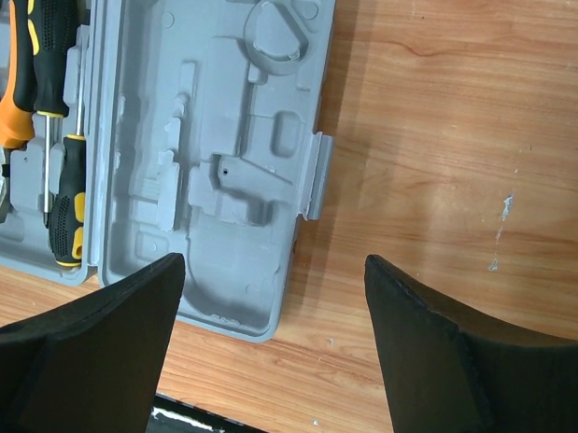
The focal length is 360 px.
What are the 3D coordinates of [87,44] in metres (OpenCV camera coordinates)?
(-0.120, -0.102, 0.213)

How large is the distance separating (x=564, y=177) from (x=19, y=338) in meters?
0.223

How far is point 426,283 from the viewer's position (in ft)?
0.669

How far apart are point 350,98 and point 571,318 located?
0.165 meters

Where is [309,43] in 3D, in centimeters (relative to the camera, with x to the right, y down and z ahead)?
(1.1, -9.2, 19.3)

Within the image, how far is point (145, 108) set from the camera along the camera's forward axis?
0.221 meters

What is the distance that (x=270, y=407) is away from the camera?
24.0 centimetres

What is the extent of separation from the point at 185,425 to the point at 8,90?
25.3 cm

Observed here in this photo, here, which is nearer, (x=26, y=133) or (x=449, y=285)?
(x=449, y=285)

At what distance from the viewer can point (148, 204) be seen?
228mm

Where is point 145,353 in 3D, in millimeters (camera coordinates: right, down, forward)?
(-44, 42, 111)

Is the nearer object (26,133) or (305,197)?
(305,197)

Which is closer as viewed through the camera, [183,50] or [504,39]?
[504,39]

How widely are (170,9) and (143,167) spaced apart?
0.309 feet

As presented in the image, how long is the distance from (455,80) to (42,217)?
0.897 ft

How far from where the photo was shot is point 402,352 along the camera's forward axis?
0.103m

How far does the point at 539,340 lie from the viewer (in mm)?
68

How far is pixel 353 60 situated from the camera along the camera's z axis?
0.196 metres

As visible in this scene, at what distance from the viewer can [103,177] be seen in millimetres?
220

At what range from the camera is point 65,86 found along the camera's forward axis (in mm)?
220

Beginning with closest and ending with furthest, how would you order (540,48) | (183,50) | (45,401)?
1. (45,401)
2. (540,48)
3. (183,50)

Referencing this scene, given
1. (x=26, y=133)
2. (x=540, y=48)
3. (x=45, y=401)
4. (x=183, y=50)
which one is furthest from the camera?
(x=26, y=133)

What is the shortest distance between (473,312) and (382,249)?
118 mm
